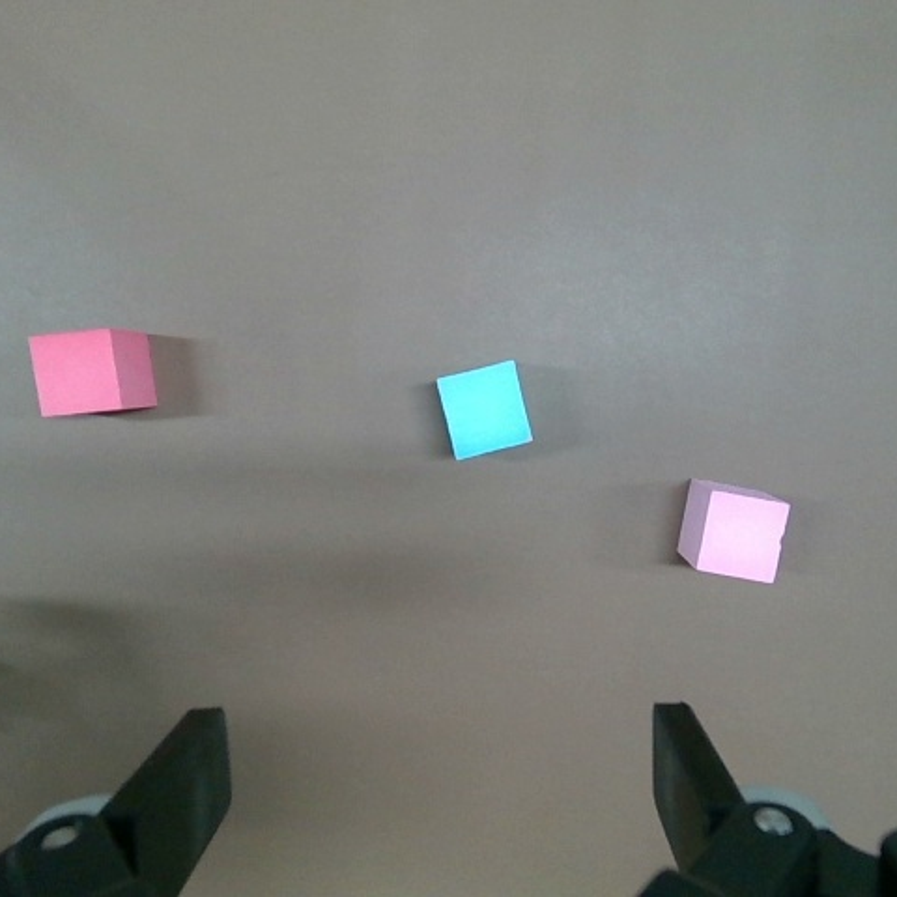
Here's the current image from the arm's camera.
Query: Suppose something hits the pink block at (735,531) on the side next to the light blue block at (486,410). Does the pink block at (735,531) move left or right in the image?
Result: right
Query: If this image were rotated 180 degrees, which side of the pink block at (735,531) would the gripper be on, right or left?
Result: right
